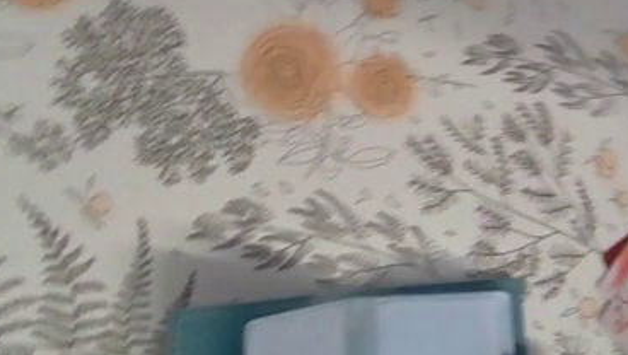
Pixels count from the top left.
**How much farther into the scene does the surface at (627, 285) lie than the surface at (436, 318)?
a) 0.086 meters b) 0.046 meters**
b

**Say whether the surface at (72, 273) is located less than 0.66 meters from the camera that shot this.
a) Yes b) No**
a

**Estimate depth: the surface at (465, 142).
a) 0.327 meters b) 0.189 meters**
a

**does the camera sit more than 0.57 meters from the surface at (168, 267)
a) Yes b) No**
b

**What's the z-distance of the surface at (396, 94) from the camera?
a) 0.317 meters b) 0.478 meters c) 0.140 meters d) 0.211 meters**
a

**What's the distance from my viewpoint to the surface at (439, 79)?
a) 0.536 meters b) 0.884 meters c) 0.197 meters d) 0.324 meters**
d

